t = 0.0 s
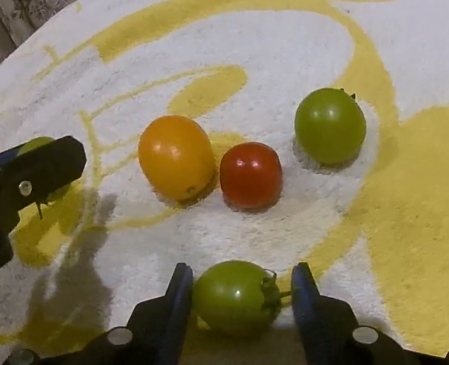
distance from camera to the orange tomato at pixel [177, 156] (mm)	147
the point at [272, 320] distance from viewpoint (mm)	112
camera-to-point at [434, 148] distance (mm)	144
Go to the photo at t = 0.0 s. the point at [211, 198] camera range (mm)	160
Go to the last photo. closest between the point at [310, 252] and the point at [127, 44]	point at [310, 252]
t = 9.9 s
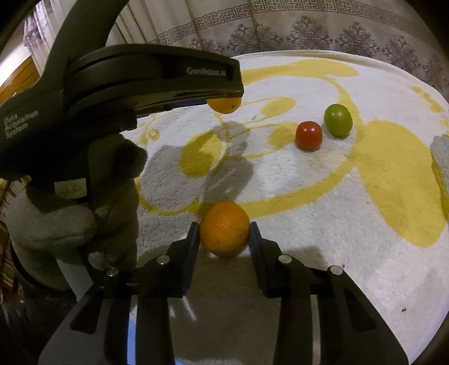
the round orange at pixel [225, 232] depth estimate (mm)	107
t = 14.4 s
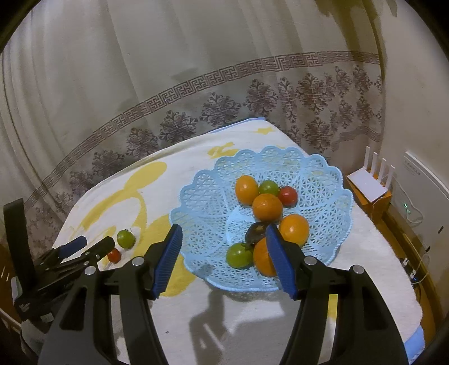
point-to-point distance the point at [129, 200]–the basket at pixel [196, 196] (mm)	251
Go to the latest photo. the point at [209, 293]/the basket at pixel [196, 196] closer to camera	point at [209, 293]
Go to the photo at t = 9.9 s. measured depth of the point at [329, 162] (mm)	138
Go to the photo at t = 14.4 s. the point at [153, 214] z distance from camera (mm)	326
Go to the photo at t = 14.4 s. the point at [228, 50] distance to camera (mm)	427
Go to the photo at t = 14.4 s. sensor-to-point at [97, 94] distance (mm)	414
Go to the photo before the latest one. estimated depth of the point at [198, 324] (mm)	94
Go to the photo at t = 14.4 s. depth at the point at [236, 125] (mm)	535
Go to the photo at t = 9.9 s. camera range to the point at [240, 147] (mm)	186
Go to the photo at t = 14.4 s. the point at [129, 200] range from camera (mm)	394
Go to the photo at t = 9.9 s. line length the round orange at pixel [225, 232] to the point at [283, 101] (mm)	204
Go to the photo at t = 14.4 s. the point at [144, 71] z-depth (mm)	421
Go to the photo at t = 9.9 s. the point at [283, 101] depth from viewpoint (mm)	217
